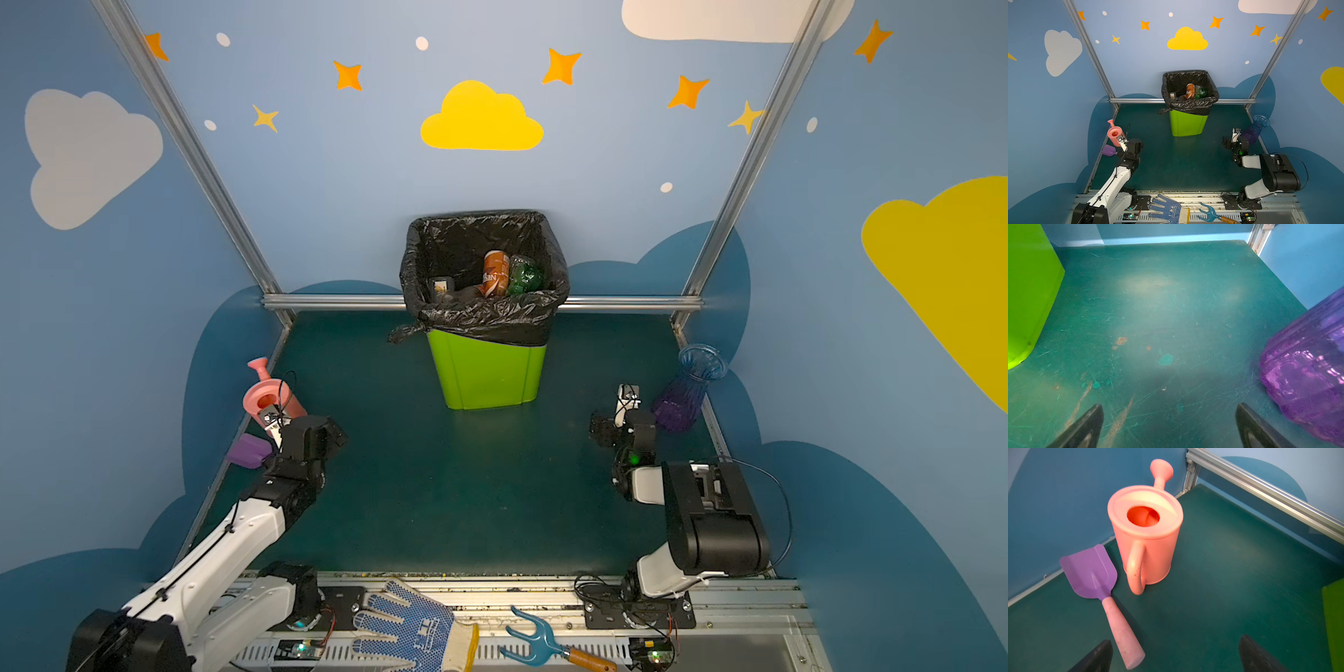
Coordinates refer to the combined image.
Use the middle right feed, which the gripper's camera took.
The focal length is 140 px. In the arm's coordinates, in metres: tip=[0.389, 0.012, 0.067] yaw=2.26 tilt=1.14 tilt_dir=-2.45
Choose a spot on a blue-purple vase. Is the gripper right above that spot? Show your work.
Blue-purple vase: pixel (1319, 367)
Spot straight below the gripper: (1165, 423)
Error right in the image: about 0.107 m
Error up in the image: about 0.022 m
Image right, in the arm's axes = (cos(yaw), sin(yaw)) = (cos(2.26), sin(2.26)) = (-0.636, 0.772)
Image up, in the arm's axes = (-sin(yaw), cos(yaw)) = (-0.772, -0.636)
Move = error right * image right + error up * image up = 0.107 * (-0.636, 0.772) + 0.022 * (-0.772, -0.636) = (-0.085, 0.069) m
Target = tip + move = (0.389, 0.012) + (-0.085, 0.069) = (0.304, 0.081) m
Distance to move = sqrt((-0.085)^2 + 0.069^2) = 0.109 m
Lined up (within 0.02 m)? 0.109 >= 0.02, so no
